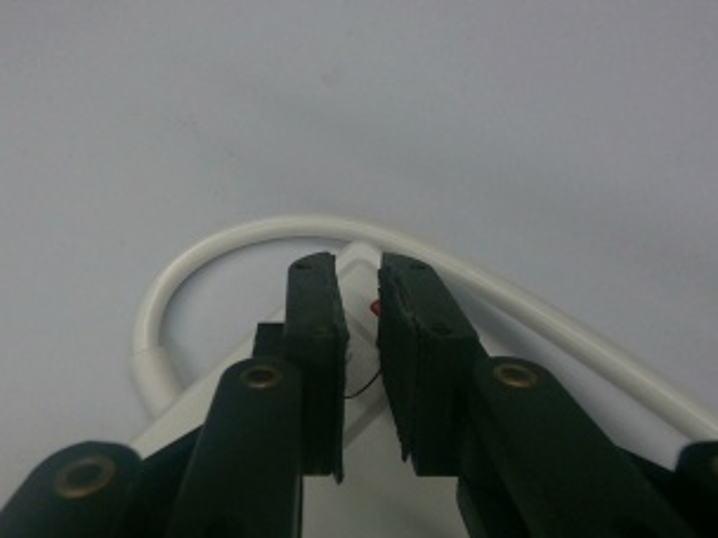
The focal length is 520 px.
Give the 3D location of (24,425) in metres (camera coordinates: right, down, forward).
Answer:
(-0.094, 0.044, 0.135)

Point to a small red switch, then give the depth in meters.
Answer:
[376, 310], 0.095 meters

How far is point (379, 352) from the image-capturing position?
9.2cm

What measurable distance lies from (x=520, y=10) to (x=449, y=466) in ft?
0.53

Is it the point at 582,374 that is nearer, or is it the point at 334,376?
the point at 334,376

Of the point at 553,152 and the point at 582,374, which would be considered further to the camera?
the point at 553,152

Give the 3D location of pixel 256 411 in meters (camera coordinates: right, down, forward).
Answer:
(-0.013, 0.018, 0.062)

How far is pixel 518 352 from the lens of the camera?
139 millimetres

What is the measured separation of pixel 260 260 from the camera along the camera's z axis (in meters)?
0.15

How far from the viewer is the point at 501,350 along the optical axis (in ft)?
0.46

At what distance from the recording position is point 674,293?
14.3cm

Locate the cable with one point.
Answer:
(159, 286)

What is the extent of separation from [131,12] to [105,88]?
0.04m

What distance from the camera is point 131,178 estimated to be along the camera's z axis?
0.16 meters

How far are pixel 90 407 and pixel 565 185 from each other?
0.15m

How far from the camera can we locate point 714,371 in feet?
0.45

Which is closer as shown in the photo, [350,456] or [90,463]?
[90,463]

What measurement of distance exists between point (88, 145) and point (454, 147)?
0.401 ft

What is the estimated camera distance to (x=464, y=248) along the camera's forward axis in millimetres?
149
